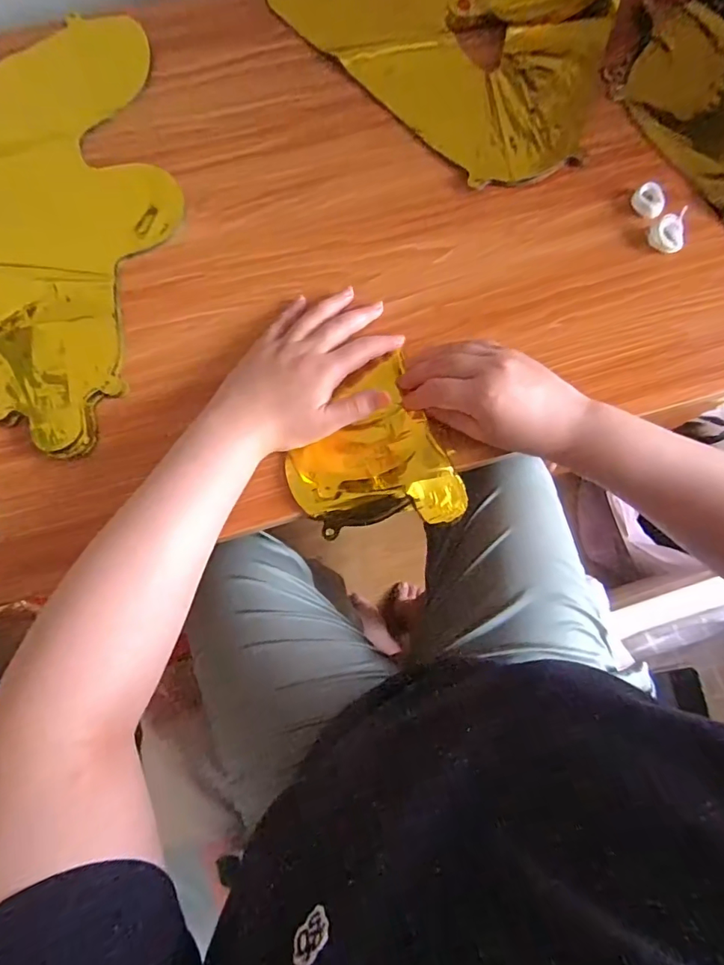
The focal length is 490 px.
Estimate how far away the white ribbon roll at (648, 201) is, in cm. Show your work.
Edge pixels: (648, 181), (648, 220)
True size ~ 3.6 cm
Apparent size = 220 - 181 = 39 px
Depth = focal length * true size / apparent size = 490 * 3.6 / 39 = 45.2 cm
